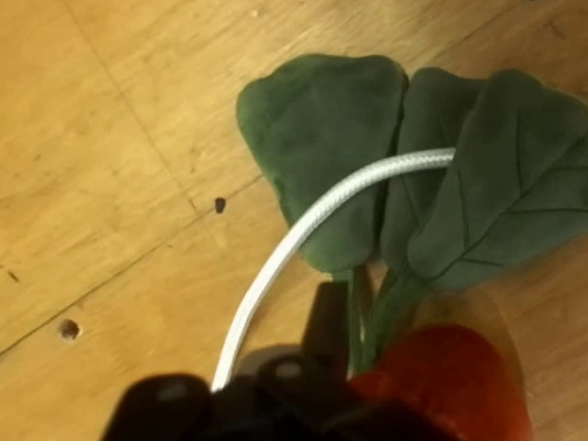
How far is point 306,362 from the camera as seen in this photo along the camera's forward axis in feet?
0.39

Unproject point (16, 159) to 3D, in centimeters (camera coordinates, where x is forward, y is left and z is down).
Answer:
(29.9, 11.6, -2.6)

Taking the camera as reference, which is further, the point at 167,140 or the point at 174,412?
the point at 167,140

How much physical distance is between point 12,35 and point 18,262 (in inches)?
3.79

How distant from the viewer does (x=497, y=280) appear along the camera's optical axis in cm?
23.6

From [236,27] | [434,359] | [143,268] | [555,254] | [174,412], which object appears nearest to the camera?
[174,412]

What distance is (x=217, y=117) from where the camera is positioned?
0.27 meters

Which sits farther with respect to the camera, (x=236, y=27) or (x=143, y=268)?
(x=143, y=268)

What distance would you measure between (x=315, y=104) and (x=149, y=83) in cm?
7.7

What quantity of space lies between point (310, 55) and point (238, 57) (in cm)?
3.3

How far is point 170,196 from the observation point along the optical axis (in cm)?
27.8

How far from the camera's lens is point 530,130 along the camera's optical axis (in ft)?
0.64

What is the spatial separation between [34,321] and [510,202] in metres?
0.21

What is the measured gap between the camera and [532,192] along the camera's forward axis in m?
0.20

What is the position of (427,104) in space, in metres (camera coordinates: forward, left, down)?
(0.223, -0.047, -0.041)

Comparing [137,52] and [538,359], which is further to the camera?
[137,52]

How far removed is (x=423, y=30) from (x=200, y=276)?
0.13m

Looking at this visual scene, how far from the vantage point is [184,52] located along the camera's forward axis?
0.27 meters

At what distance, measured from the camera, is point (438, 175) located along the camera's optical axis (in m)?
0.22

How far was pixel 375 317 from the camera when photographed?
0.742 feet

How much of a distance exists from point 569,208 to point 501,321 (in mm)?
58

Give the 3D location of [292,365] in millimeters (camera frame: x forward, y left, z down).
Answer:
(117, 0, 26)

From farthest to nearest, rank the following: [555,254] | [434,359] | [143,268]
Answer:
[143,268] → [555,254] → [434,359]
